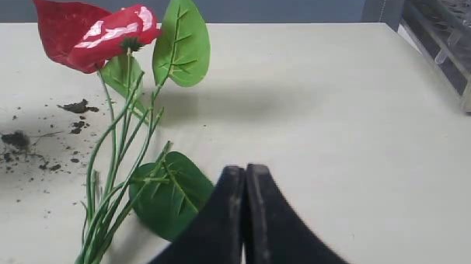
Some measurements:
- For alignment with the soil at column 78, row 108, would you move the gripper left or right?
- Left
- How far is the red bloom at column 81, row 36 in front of your fingers, counting only the direction they point? Answer in millimeters.
- 345 millimeters
- left or right for the red bloom at column 81, row 36
- Left
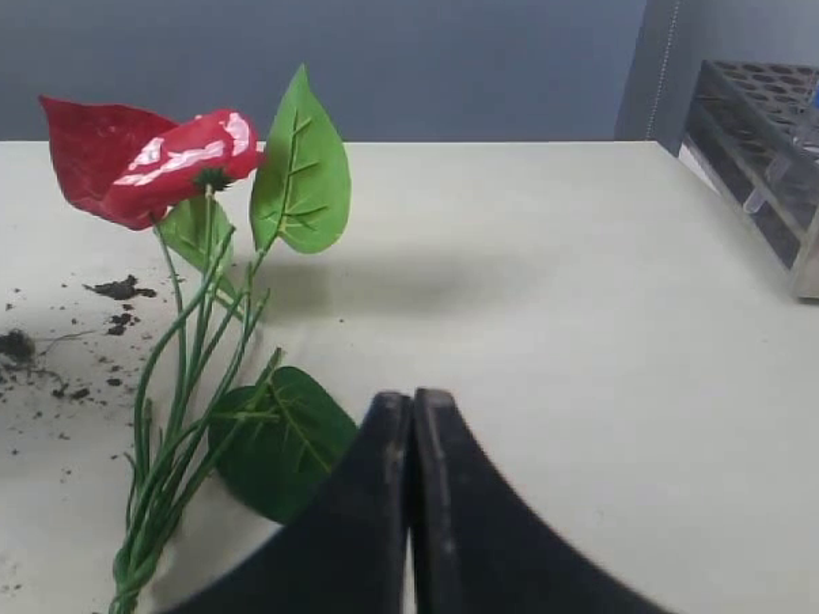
- For alignment with the red bloom, would you move the gripper left or right?
- Left
- How far is the red bloom in front of your fingers, counting only the direction they point? Answer in millimeters.
- 345 millimeters
